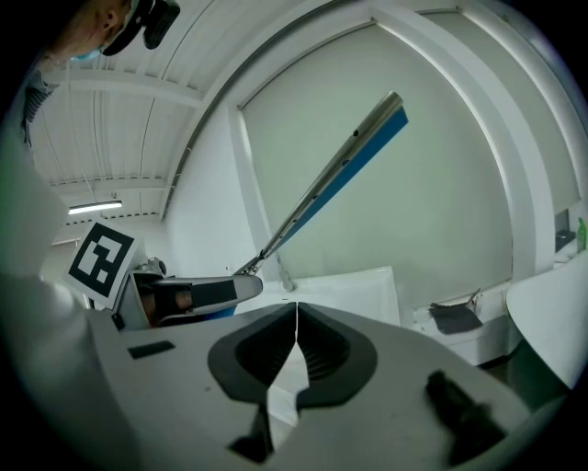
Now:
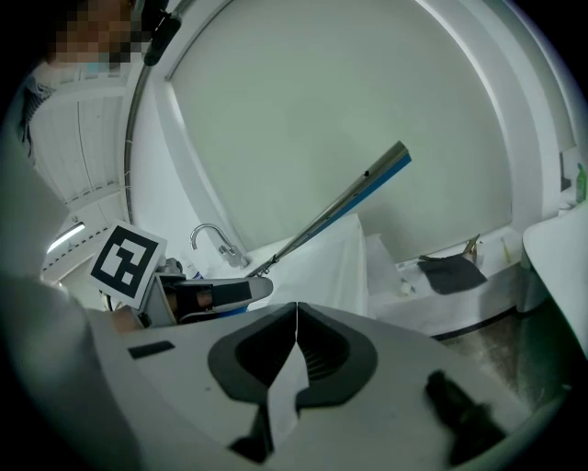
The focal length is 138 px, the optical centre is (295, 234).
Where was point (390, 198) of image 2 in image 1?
[413, 255]
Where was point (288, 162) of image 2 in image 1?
[341, 215]
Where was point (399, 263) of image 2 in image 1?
[414, 308]
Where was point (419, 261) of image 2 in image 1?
[430, 308]
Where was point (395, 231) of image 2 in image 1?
[413, 281]
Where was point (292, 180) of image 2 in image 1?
[341, 229]
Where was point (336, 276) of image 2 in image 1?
[378, 303]
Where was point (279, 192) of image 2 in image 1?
[328, 235]
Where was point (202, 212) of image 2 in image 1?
[256, 234]
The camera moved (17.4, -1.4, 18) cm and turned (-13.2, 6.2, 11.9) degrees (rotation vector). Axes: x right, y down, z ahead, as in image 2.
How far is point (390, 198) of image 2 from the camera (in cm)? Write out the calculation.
In image 1: (413, 255)
Lens distortion: too large to triangulate
Estimated depth ≈ 49.2 cm
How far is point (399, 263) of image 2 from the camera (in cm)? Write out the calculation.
In image 1: (414, 308)
Lens distortion: too large to triangulate
Estimated depth ≈ 58.2 cm
